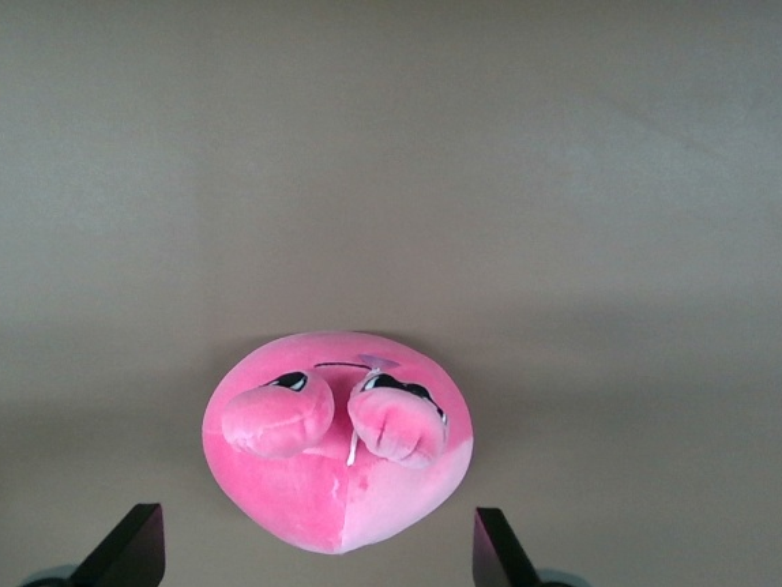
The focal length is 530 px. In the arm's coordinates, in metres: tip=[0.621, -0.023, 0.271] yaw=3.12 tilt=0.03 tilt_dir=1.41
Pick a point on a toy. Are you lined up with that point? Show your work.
Toy: at (338, 435)
Going straight down, the gripper lands at: (337, 404)
Offset right in the image ≈ 0.000 m
Offset up in the image ≈ -0.017 m
Image right, in the arm's axes = (cos(yaw), sin(yaw)) = (cos(3.12), sin(3.12)) = (-1.000, 0.022)
Image up, in the arm's axes = (-sin(yaw), cos(yaw)) = (-0.022, -1.000)
Move = offset right × image right + offset up × image up = 0.000 × (-1.000, 0.022) + (-0.017) × (-0.022, -1.000) = (0.000, 0.017) m
Target = tip + move = (0.621, -0.023) + (0.000, 0.017) = (0.621, -0.006) m
Distance to move = √(0.000² + 0.017²) = 0.017 m
Lined up (within 0.02 m)? 0.017 < 0.02, so yes
